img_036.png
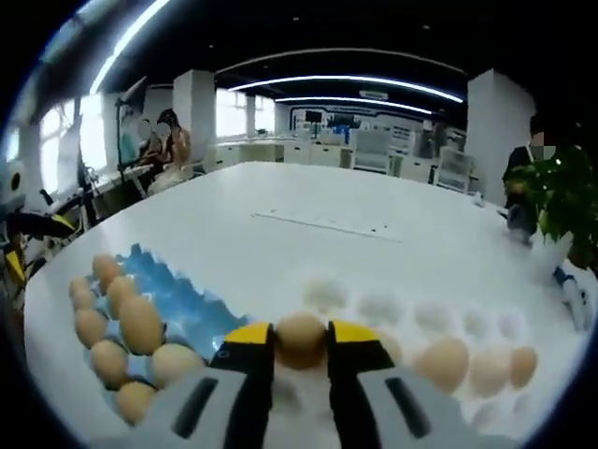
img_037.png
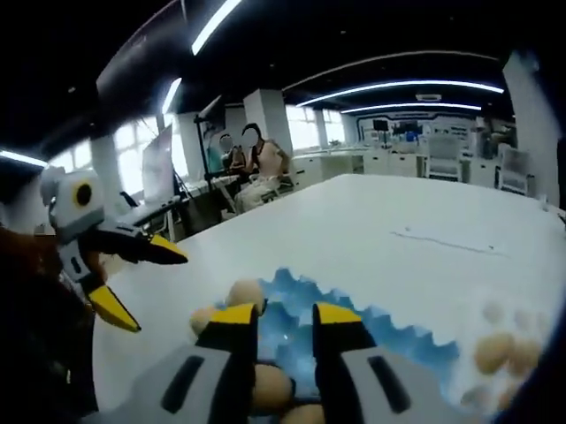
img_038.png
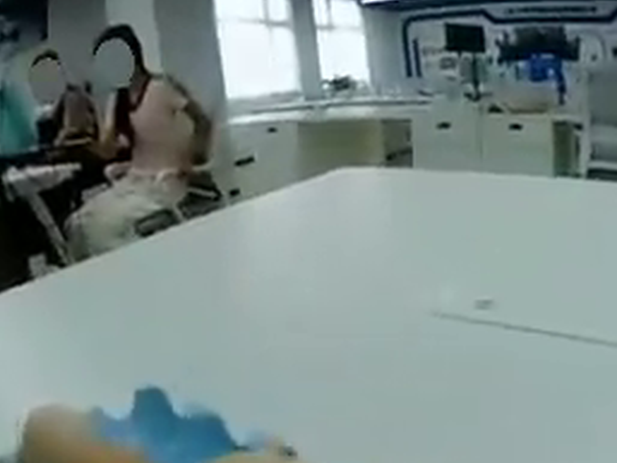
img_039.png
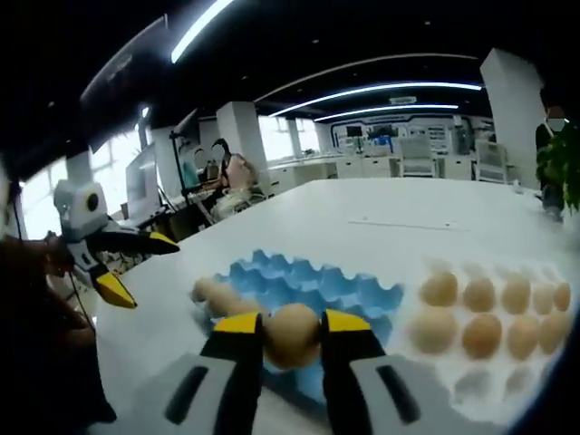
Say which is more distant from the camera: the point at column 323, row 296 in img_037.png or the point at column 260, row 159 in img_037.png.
point at column 260, row 159 in img_037.png

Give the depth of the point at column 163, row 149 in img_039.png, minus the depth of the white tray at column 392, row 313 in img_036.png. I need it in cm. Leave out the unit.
332.9

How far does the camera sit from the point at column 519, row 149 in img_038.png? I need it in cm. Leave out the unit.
233.5

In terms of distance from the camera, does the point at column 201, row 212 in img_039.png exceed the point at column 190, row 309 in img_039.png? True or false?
True.

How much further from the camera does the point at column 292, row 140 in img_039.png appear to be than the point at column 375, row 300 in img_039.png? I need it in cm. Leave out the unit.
552.4

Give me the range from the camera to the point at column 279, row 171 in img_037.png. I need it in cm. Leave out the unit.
207.1

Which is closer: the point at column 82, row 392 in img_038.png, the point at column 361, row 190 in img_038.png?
point at column 82, row 392 in img_038.png

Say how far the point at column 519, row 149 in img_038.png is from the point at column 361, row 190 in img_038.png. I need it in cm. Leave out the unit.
178.1

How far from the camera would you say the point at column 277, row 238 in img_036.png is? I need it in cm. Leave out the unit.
30.9

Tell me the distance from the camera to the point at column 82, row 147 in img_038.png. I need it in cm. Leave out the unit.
207.7

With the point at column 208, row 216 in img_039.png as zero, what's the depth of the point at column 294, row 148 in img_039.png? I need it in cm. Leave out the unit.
364.9

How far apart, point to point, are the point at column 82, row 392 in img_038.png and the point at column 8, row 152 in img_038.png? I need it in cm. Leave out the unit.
154.4

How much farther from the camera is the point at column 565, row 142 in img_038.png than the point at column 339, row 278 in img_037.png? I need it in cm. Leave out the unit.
206.0

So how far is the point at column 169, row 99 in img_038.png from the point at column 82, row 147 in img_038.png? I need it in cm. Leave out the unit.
47.7

